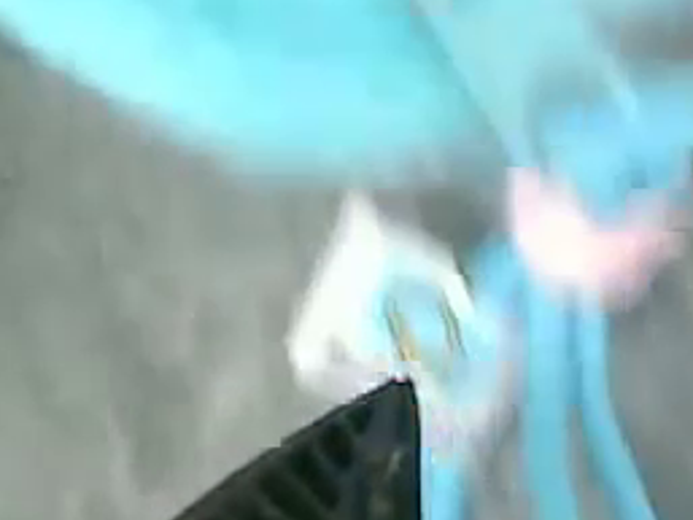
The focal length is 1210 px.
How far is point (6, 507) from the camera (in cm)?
17.1
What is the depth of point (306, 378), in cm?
17.6
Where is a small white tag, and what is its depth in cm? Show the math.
Pixel: (392, 311)
Edges: (314, 281), (511, 386)
Size in pixels = √((511 - 314)² + (386 - 281)²) = 223 px
Actual size ≈ 3.3 cm
Depth = focal length · actual size / size in pixels = 1210 · 3.3 / 223 = 17.9 cm
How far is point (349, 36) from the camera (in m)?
0.17
